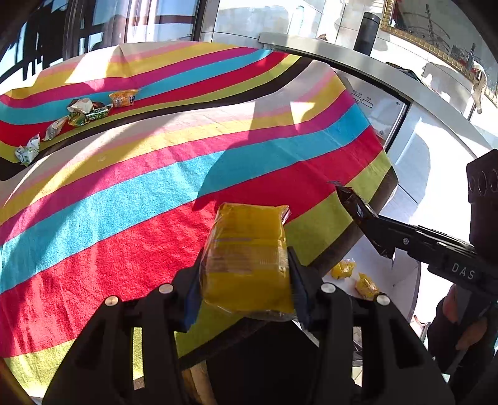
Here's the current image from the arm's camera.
* **distance from the white appliance at 385,109 to the striped tablecloth at 124,193:** 0.561m
* **nearer the camera, the yellow snack pack at 246,255 or the striped tablecloth at 124,193:** the yellow snack pack
* **depth to the white appliance at 385,109:** 0.350m
* **the yellow snack pack at 246,255 span across:** 0.045m
